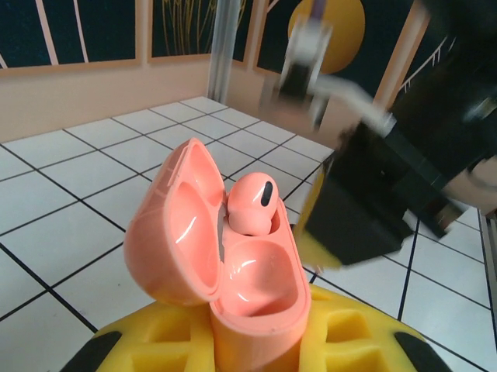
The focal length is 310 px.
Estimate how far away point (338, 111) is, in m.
0.731
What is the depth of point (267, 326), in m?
0.062
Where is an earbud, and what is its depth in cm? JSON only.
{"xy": [252, 198], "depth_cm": 9.2}
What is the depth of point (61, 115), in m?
0.538
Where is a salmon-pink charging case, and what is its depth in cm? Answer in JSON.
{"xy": [258, 294], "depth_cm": 7.4}
